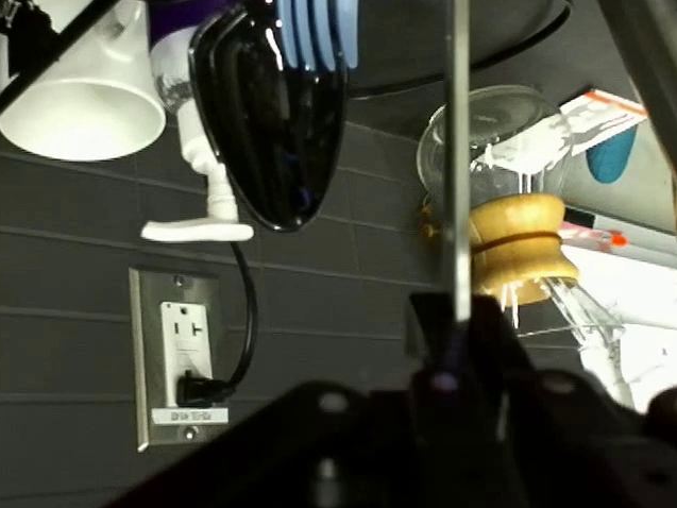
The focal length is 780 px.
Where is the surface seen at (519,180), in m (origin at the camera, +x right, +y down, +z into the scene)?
(0.175, -0.072, 0.764)

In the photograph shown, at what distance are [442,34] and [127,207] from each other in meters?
0.257

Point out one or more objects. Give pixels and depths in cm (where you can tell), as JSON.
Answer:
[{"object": "glossy black spoon", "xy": [269, 118], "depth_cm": 27.4}, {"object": "utensil", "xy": [457, 91]}]

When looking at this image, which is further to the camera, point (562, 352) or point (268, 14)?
point (562, 352)

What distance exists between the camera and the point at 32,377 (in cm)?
41.5

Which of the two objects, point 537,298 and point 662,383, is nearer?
point 537,298

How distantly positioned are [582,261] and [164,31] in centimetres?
97.4

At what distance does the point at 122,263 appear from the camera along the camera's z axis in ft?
1.556

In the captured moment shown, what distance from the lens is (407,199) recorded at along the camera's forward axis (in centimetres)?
68.5

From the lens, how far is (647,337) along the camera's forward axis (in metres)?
1.227

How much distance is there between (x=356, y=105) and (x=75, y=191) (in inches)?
10.23

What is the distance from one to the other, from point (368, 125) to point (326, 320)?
18.7 centimetres

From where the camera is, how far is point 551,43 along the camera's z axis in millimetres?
597

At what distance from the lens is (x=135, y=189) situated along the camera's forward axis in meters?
0.495

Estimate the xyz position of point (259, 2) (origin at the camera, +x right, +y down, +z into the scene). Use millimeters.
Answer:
(-26, -84, 259)

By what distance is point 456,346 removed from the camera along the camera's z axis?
14.1cm

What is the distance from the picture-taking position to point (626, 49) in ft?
1.014

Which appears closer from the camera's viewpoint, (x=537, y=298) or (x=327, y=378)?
(x=327, y=378)
